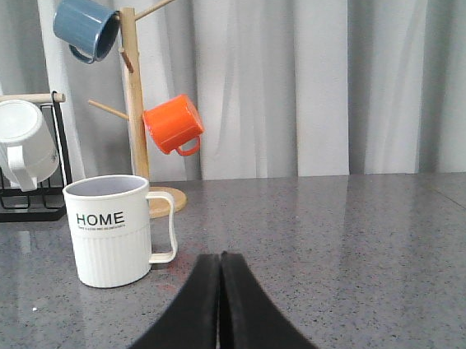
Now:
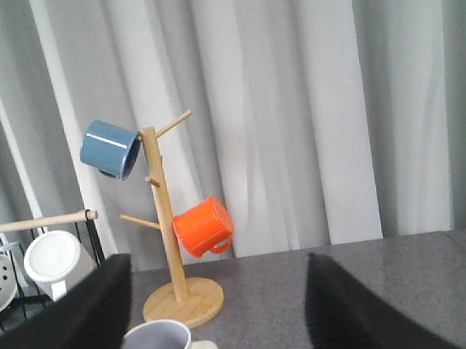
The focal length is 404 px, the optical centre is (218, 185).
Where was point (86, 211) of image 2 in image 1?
[53, 92]
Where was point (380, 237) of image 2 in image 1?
[347, 174]
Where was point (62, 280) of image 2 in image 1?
[20, 145]
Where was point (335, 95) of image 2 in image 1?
[320, 17]
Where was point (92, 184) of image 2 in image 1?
[64, 82]
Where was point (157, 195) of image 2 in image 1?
[129, 82]
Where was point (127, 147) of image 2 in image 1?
[101, 22]
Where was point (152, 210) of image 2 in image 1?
[123, 121]
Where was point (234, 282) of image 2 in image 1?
[198, 194]
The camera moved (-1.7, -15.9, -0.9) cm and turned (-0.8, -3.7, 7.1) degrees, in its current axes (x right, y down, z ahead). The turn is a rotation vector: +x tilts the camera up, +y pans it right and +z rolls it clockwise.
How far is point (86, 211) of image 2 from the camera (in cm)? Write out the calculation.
Match in image 1: (53, 92)
Lens distortion: small
Corrected for the turn = (53, 92) rotated by (0.8, 3.7, -7.1) degrees = (72, 108)
Parallax in y = 108 - 211 = -103 px
Pixels from centre = 108 - 185 = -77 px
Depth = (focal length · move down - pixels from centre · move ahead) / parallax = (404 · (-15.9) - (-77) · (-0.9)) / (-103) = (-6423.6 - 69.3) / (-103) = -6492.9 / (-103) = 63.0 cm
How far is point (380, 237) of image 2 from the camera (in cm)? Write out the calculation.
Match in image 1: (347, 174)
Lens distortion: small
Corrected for the turn = (347, 174) rotated by (0.8, 3.7, -7.1) degrees = (374, 150)
Parallax in y = 150 - 237 = -87 px
Pixels from centre = 150 - 185 = -35 px
Depth = (focal length · move down - pixels from centre · move ahead) / parallax = (404 · (-15.9) - (-35) · (-0.9)) / (-87) = (-6423.6 - 31.5) / (-87) = -6455.1 / (-87) = 74.2 cm
